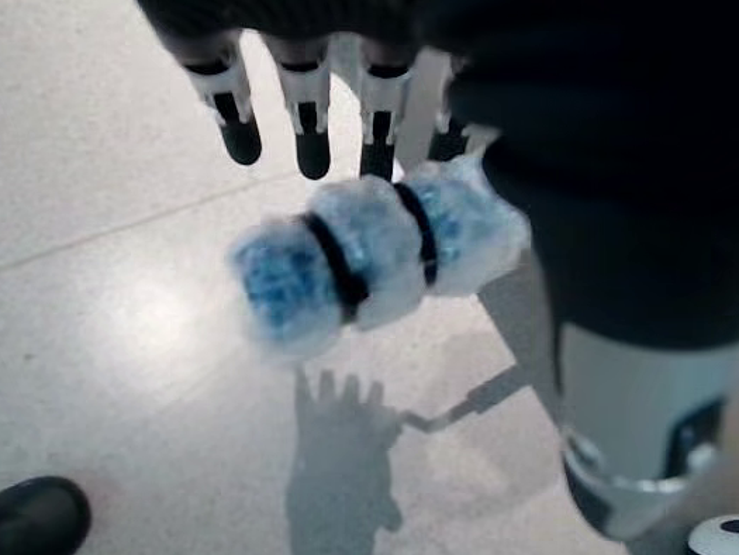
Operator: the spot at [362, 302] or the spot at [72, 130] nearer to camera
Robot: Closer: the spot at [362, 302]
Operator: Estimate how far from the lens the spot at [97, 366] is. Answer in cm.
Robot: 37 cm or so.
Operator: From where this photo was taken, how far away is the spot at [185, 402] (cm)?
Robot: 37 cm.
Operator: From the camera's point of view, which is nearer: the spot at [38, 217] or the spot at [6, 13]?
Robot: The spot at [38, 217] is closer to the camera.
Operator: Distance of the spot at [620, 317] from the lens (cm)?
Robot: I'd estimate 7 cm.
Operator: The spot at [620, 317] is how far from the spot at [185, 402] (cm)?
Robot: Around 38 cm.
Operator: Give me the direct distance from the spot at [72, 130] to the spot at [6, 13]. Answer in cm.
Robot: approx 17 cm
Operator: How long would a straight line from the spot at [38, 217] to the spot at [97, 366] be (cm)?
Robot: About 16 cm, straight-line.
